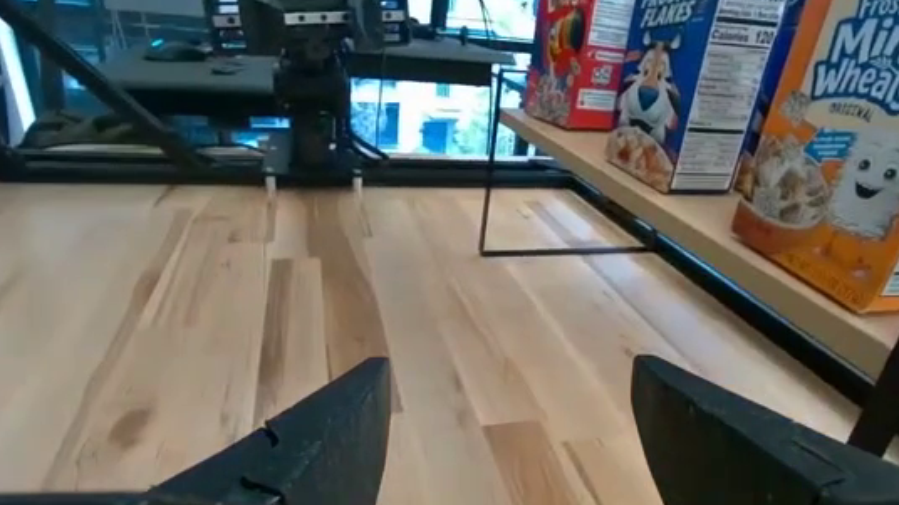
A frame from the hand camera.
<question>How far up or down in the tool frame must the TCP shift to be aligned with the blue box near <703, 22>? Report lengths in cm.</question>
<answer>8.2 cm up</answer>
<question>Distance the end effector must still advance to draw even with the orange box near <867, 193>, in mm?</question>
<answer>79 mm</answer>
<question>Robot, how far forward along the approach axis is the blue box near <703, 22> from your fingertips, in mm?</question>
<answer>187 mm</answer>
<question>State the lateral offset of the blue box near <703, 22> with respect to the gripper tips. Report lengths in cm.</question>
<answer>10.2 cm right</answer>
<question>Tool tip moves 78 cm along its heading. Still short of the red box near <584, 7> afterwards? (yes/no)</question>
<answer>no</answer>
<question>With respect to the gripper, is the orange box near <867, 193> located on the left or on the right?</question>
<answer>right</answer>
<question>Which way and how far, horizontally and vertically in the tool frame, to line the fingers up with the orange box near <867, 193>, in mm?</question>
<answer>121 mm right, 22 mm up</answer>
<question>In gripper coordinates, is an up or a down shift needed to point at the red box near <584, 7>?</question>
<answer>up</answer>
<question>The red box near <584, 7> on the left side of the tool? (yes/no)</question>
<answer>no</answer>
